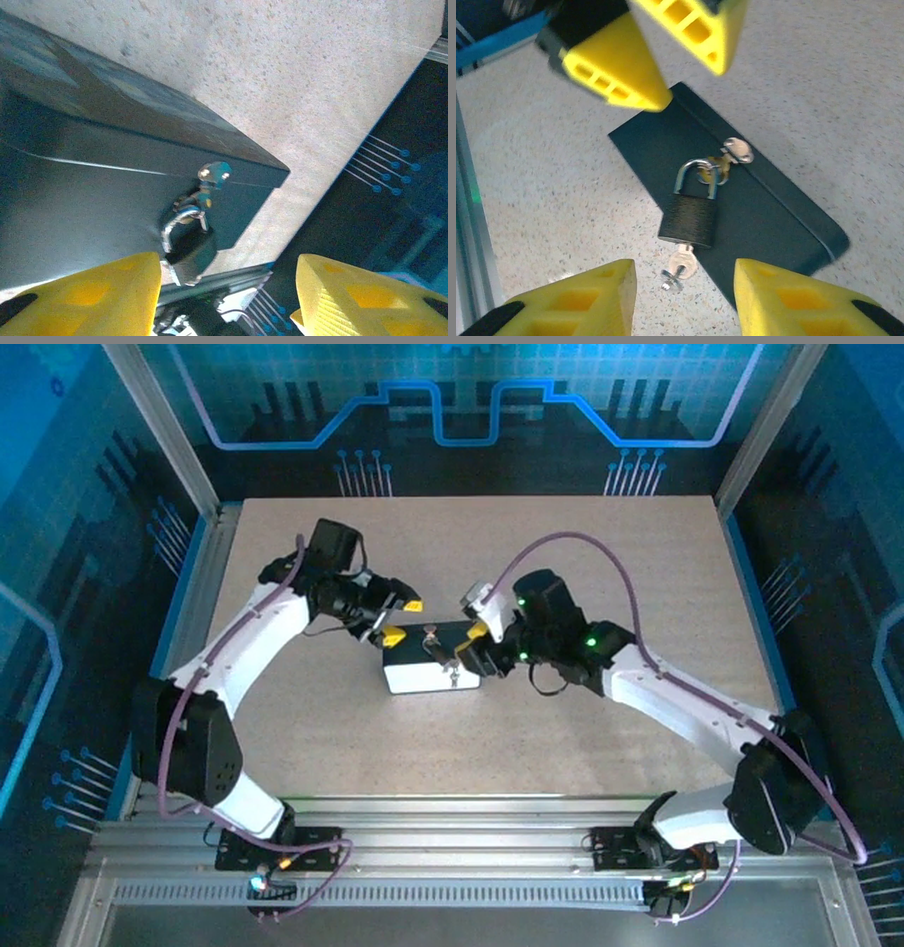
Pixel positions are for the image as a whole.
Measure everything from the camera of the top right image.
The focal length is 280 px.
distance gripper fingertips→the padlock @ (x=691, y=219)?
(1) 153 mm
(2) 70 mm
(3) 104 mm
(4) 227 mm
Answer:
(2) 70 mm
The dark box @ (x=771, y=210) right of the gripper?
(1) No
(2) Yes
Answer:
(2) Yes
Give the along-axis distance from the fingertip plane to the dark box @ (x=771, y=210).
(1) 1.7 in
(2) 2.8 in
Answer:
(2) 2.8 in
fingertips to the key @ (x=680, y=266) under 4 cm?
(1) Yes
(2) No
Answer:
(2) No
